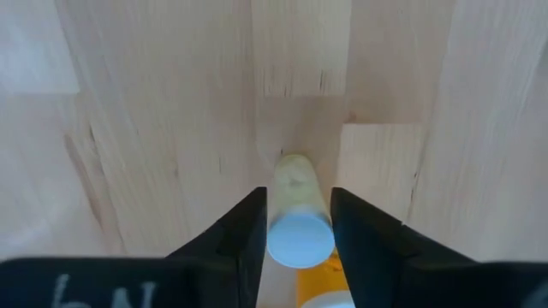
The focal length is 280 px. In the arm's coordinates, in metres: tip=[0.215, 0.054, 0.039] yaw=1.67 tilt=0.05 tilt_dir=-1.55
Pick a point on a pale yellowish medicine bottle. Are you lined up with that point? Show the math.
Pale yellowish medicine bottle: at (295, 183)
Going straight down, the gripper lands at: (300, 197)
Gap right in the image: about -0.001 m
Gap up in the image: about -0.001 m
Image right, in the arm's axes = (cos(yaw), sin(yaw)) = (cos(1.67), sin(1.67)) = (-0.099, 0.995)
Image up, in the arm's axes = (-sin(yaw), cos(yaw)) = (-0.995, -0.099)
Move = gap right * image right + gap up * image up = -0.001 * (-0.099, 0.995) + (-0.001) * (-0.995, -0.099) = (0.001, -0.001) m
New position = tip + move = (0.215, 0.054) + (0.001, -0.001) = (0.216, 0.053) m
Length of the move = sqrt(0.001^2 + (-0.001)^2) = 0.001 m
Lined up (within 0.02 m)? 0.001 < 0.02, so yes
